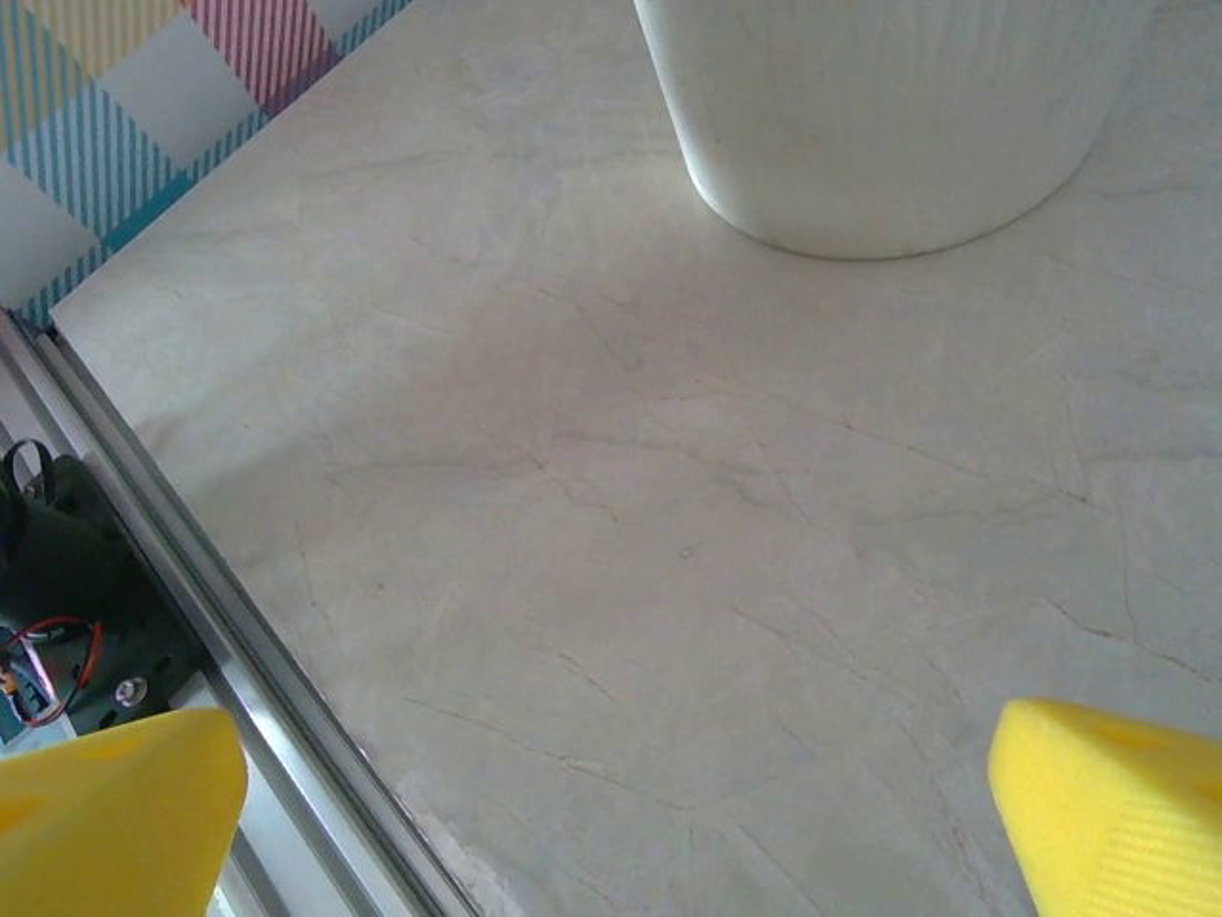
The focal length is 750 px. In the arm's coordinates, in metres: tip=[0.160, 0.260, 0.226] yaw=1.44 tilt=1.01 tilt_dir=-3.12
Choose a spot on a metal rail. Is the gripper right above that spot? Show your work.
Metal rail: at (210, 631)
Going straight down, the gripper lands at: (758, 846)
Offset right in the image ≈ -0.267 m
Offset up in the image ≈ 0.105 m
Image right, in the arm's axes = (cos(yaw), sin(yaw)) = (cos(1.44), sin(1.44)) = (0.130, 0.991)
Image up, in the arm's axes = (-sin(yaw), cos(yaw)) = (-0.991, 0.130)
Move = offset right · image right + offset up · image up = -0.267 · (0.130, 0.991) + 0.105 · (-0.991, 0.130) = (-0.139, -0.251) m
Goal = tip + move = (0.160, 0.260) + (-0.139, -0.251) = (0.021, 0.009) m
Length of the move = √((-0.139)² + (-0.251)²) = 0.287 m
Lined up (within 0.02 m)? 0.287 ≥ 0.02, so no
